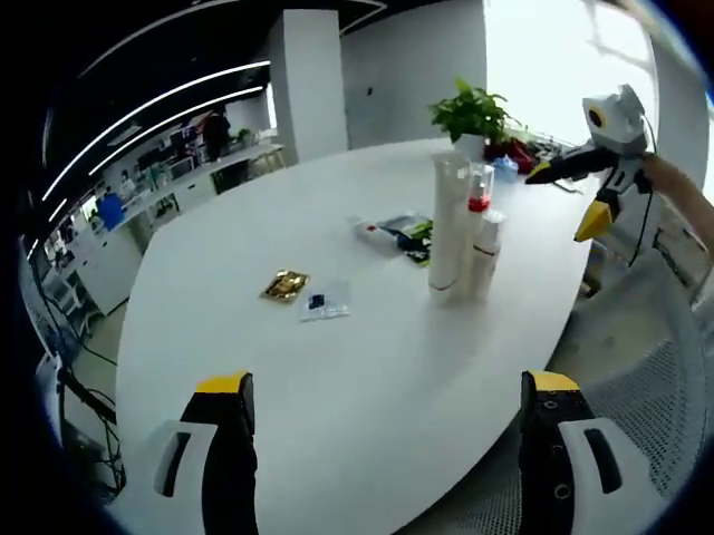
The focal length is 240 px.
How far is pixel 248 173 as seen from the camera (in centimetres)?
269.2

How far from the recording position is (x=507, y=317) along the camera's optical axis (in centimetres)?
27.2

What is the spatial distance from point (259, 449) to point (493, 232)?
33.0cm

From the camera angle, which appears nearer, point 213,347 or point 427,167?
point 213,347

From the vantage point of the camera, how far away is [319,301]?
12.39 inches

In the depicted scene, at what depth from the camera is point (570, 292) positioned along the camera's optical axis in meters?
0.290

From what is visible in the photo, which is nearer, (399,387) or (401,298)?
(399,387)

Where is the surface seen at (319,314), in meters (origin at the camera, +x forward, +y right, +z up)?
(0.298, -0.079, -0.052)

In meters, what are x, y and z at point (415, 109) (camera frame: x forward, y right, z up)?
(2.299, 0.414, 1.968)

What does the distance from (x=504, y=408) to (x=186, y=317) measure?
470 millimetres

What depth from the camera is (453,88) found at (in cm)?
184.1

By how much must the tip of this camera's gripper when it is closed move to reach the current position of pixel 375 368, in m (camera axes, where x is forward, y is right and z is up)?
(0.112, -0.003, -0.048)

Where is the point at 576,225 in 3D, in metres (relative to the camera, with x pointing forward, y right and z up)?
(0.459, 0.518, 0.131)

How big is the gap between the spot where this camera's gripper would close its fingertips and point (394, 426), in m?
0.110

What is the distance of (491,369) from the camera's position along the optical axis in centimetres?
22.1

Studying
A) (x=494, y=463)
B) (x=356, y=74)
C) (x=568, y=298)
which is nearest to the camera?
(x=494, y=463)

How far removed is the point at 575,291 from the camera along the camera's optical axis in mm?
291

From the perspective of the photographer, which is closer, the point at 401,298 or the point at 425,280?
the point at 401,298

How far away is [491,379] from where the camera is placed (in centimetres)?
21.3

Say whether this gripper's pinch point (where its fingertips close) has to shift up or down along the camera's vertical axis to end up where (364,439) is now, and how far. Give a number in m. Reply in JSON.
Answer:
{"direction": "down", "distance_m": 0.100}

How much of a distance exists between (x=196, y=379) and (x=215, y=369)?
0.116 ft

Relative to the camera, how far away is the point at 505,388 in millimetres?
201

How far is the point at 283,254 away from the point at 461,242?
0.312 metres

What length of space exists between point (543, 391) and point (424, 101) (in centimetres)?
296.1

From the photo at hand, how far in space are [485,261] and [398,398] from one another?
0.175 m

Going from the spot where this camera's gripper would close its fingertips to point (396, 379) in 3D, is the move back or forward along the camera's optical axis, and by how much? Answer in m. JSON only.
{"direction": "forward", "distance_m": 0.101}

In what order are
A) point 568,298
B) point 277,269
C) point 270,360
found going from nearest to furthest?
point 270,360, point 568,298, point 277,269
